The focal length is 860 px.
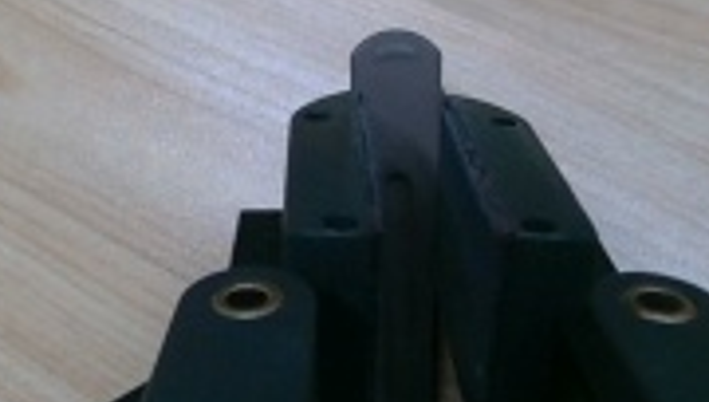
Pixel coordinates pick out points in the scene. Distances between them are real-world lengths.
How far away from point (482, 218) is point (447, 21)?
0.07 meters

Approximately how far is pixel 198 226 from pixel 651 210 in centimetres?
6.3

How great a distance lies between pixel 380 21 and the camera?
138mm

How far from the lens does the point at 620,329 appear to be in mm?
69

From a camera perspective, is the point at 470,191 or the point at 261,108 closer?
the point at 470,191

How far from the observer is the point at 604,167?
123mm

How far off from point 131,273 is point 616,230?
0.07m

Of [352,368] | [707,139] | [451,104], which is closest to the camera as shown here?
[352,368]

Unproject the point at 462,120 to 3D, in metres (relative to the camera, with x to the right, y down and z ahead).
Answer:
(0.012, -0.009, 0.095)

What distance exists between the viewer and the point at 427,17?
137 mm

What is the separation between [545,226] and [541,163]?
11mm

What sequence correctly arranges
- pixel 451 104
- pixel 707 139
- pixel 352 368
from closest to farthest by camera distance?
pixel 352 368 → pixel 451 104 → pixel 707 139

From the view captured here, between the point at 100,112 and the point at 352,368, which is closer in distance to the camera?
the point at 352,368

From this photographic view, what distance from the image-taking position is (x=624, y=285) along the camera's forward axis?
7.4 cm

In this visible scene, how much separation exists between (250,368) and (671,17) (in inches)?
3.94

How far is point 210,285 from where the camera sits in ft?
0.24

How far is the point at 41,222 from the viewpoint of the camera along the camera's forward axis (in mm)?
124

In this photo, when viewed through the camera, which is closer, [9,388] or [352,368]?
[352,368]

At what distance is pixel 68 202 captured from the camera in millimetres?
126

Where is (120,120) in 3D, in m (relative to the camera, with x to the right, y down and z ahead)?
(-0.036, -0.013, 0.132)

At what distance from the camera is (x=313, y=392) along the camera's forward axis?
6.4 centimetres

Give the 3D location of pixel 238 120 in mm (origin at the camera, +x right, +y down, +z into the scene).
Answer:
(-18, -13, 130)
